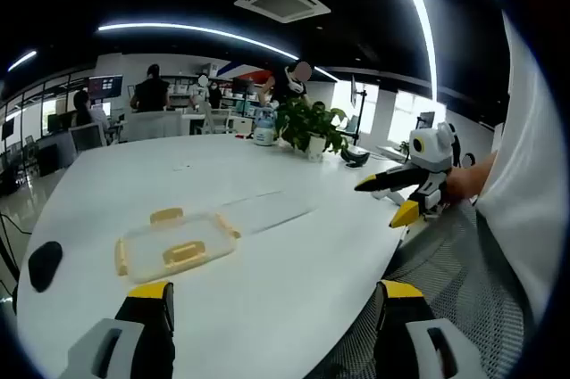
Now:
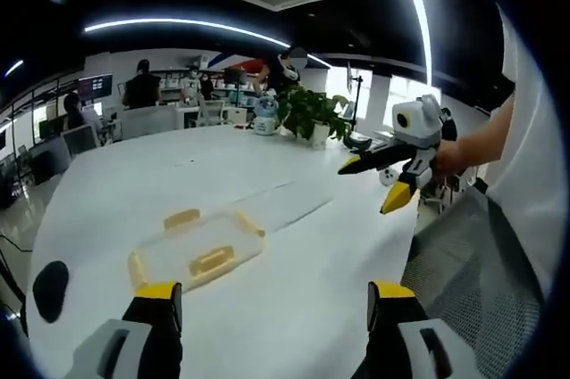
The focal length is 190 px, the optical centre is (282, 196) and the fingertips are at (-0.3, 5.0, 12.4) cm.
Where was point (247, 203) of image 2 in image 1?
[231, 208]
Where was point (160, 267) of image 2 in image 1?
[141, 255]
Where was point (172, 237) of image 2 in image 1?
[156, 231]
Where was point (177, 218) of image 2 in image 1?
[162, 215]
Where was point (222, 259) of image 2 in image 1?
[193, 252]
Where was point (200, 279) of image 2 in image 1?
[172, 268]
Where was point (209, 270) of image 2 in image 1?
[181, 261]
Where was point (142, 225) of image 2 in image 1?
[132, 218]
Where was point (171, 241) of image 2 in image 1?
[153, 234]
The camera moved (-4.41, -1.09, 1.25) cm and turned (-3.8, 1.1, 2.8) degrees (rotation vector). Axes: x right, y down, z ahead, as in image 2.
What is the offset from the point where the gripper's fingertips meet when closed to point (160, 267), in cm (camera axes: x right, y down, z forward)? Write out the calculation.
Match in image 1: (141, 255)
Lens distortion: too large to triangulate
Depth ≈ 19.7 cm
Right of the camera ≈ -15.8 cm
Down from the camera ≈ 9.3 cm
Offset = (right, down, depth) − fingertips = (-15.8, 9.3, 19.7) − (-0.3, 5.0, 12.4) = (-15.5, 4.3, 7.3) cm
Would closing now pinch that exact spot? no
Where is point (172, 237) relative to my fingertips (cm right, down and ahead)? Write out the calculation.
Match in image 1: (156, 231)
Lens distortion: too large to triangulate
Depth ≈ 24.8 cm
Right of the camera ≈ -16.6 cm
Down from the camera ≈ 6.2 cm
Offset = (right, down, depth) − fingertips = (-16.6, 6.2, 24.8) − (-0.3, 5.0, 12.4) = (-16.3, 1.2, 12.4) cm
Would closing now pinch that exact spot? no
